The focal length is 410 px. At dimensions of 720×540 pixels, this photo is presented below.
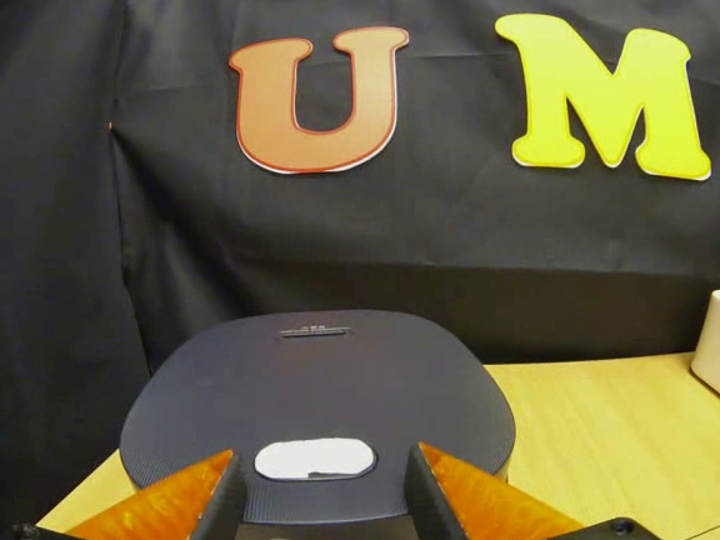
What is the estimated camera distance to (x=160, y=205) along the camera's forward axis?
0.677 metres

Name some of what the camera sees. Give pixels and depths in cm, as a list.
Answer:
- rice cooker (316, 420): 16.7 cm

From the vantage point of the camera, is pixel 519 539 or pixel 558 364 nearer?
pixel 519 539

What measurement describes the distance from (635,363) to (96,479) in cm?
78.5

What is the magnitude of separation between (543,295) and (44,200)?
874mm

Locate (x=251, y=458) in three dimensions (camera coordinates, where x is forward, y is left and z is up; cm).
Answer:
(14.3, 4.4, -8.8)

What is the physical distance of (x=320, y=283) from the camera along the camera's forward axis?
63.3 cm

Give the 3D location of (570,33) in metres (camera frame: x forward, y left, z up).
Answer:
(0.431, -0.324, 0.410)

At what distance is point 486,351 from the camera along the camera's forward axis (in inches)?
24.04

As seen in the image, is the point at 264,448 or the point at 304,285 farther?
the point at 304,285

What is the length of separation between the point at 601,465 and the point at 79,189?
94.1 centimetres

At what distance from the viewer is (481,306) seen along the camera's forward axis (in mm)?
581

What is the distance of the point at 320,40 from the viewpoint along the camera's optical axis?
56.8 cm

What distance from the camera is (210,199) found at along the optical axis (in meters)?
0.634

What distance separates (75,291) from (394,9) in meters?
0.810

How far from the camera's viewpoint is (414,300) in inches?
23.78

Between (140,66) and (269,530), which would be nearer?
(269,530)

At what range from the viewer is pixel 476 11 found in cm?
47.6
